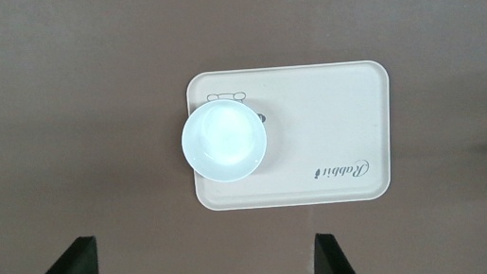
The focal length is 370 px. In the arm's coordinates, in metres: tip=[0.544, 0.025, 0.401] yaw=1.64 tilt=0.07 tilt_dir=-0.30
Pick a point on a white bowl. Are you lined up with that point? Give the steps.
White bowl: pixel (224, 132)
Where the gripper would land: (230, 106)
Offset right in the picture: about -0.010 m
Offset up in the picture: about -0.043 m
Picture right, in the arm's axes = (cos(yaw), sin(yaw)) = (cos(1.64), sin(1.64)) = (-0.069, 0.998)
Picture up, in the arm's axes = (-sin(yaw), cos(yaw)) = (-0.998, -0.069)
Move = offset right * picture right + offset up * picture up = -0.010 * (-0.069, 0.998) + (-0.043) * (-0.998, -0.069) = (0.044, -0.007) m
Target = tip + move = (0.544, 0.025) + (0.044, -0.007) = (0.588, 0.018) m
Length of the move = sqrt(0.044^2 + (-0.007)^2) = 0.045 m
Lined up (within 0.02 m)? 0.045 >= 0.02, so no
